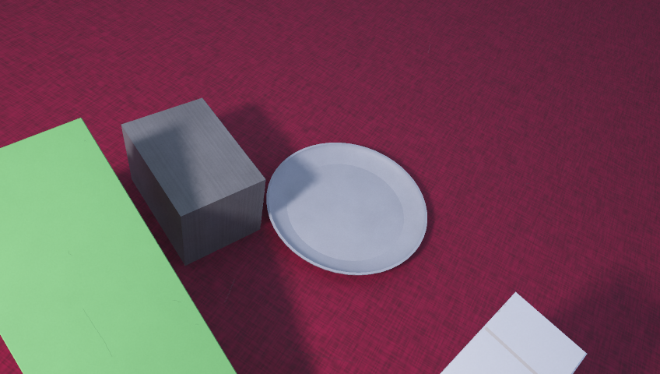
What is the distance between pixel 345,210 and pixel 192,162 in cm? 14.1
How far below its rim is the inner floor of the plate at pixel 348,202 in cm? 1.0
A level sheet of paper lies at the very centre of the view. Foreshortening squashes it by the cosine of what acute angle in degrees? 40
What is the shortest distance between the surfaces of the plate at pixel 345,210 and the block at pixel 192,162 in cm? 0.7
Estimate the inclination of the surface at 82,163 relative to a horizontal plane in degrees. 23
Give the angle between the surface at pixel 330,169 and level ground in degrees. 0
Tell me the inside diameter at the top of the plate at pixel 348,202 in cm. 13.5
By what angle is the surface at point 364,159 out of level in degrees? 25
